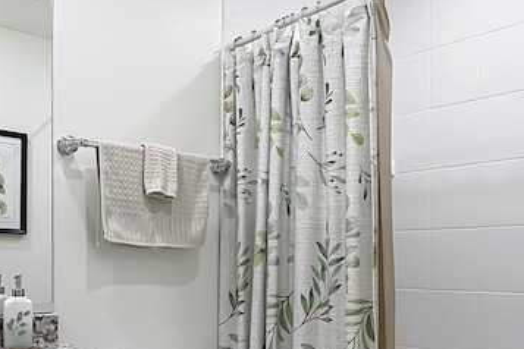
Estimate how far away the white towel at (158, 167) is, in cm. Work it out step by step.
Edge pixels: (159, 145), (159, 198)
True span ~ 17.4 cm
Span in the image = 198 - 145 = 53 px
Focal length ~ 580 px
Depth = focal length * true span / span in the image = 580 * 17.4 / 53 = 190.4 cm
